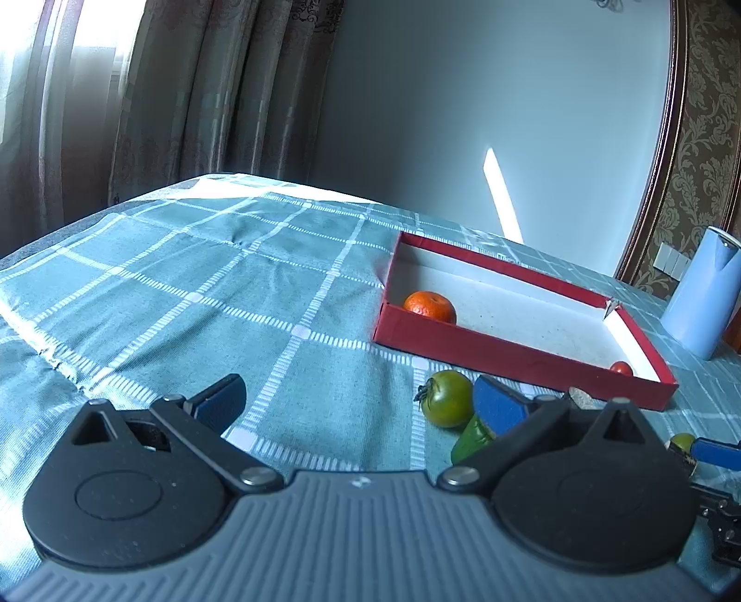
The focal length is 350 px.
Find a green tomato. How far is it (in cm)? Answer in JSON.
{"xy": [447, 398], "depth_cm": 18.3}
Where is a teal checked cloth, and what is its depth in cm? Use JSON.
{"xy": [209, 287], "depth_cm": 26.7}
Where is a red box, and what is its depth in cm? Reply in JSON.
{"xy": [519, 353], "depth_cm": 23.2}
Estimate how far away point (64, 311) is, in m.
0.18
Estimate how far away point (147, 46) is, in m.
0.53
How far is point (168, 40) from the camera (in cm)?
57.4
